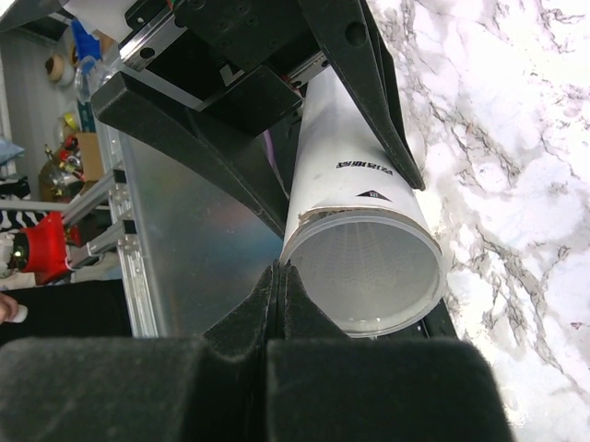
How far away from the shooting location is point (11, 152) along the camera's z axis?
1.68 metres

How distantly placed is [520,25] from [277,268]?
0.40 metres

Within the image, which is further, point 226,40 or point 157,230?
point 157,230

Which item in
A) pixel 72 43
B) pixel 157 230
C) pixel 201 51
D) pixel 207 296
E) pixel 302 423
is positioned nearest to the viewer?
pixel 302 423

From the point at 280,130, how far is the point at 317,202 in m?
0.41

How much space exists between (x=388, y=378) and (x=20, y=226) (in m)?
2.11

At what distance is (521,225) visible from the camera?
365 millimetres

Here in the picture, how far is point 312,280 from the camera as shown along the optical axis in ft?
0.54

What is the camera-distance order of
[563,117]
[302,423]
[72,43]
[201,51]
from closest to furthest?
[302,423] < [201,51] < [563,117] < [72,43]

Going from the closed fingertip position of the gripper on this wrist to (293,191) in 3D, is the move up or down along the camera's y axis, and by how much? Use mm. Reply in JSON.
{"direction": "up", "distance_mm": 35}

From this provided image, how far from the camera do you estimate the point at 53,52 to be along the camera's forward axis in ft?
7.72

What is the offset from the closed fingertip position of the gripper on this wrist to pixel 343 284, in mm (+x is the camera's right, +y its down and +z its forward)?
(27, 9, 19)

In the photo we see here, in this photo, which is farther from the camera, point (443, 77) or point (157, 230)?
point (157, 230)

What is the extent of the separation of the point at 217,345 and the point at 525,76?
1.384 feet

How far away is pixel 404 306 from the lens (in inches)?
6.36

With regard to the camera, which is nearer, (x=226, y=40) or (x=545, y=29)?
(x=226, y=40)

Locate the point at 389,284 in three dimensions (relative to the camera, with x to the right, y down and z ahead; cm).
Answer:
(4.2, 2.8, 16.4)

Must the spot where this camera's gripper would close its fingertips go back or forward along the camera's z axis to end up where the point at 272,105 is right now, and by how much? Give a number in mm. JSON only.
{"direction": "forward", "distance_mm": 52}

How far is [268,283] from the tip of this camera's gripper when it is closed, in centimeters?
3.1

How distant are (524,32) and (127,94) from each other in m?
0.40

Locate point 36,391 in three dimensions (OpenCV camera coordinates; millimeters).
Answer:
(-23, 15, 31)

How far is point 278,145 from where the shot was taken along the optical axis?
537mm

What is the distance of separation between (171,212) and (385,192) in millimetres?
606

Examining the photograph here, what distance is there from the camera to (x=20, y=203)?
64.18 inches

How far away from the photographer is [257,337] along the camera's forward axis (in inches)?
3.02

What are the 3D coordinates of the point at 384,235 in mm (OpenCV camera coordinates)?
(38, 5, 157)

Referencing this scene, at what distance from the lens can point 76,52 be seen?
218.8 cm
